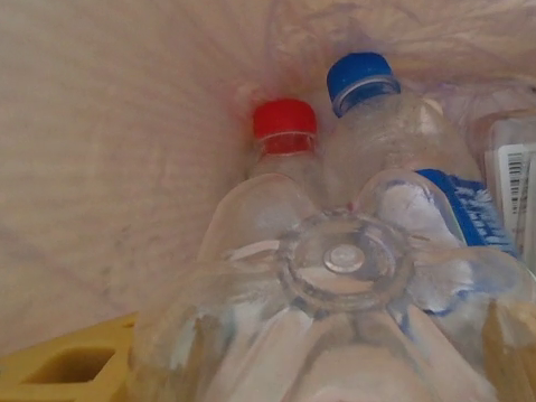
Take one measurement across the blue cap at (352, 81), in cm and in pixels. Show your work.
Real span ≈ 2.9 cm
Endpoints: (329, 91), (389, 67)
Apparent span = sqrt((389 - 329)^2 + (91 - 67)^2) = 65 px
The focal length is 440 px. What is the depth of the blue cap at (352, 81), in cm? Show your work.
Distance from the camera = focal length * real span / apparent span = 440 * 2.9 / 65 = 19.6 cm
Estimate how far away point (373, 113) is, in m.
0.190
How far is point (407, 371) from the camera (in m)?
0.067
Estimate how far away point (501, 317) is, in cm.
7.4
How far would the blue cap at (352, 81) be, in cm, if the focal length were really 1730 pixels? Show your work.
Distance from the camera = focal length * real span / apparent span = 1730 * 2.9 / 65 = 77.2 cm
